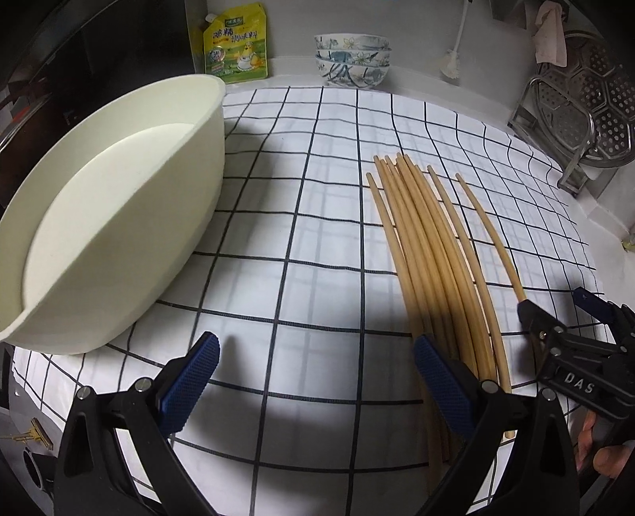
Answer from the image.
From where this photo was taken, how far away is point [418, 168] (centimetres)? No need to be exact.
21 centimeters
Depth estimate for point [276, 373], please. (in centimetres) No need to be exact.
12 centimeters
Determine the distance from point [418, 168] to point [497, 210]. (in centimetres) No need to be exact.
9 centimeters
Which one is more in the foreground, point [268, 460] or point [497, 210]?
Point [268, 460]
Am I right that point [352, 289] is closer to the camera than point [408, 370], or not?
No
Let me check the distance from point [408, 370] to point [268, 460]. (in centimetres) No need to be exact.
9 centimeters
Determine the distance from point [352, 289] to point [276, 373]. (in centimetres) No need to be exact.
6 centimeters
